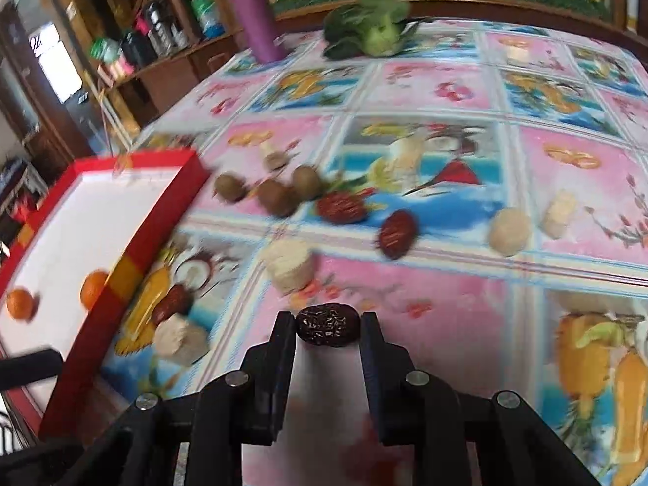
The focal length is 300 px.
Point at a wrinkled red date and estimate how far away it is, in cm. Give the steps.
Pixel: (328, 326)
Edges: (327, 303), (327, 346)
Apparent size = 346 − 303 = 43 px
Physical size ≈ 1.9 cm
Depth = focal length × physical size / apparent size = 300 × 1.9 / 43 = 13.3 cm
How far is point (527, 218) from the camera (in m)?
0.137
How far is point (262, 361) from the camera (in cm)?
8.8
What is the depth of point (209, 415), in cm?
6.3
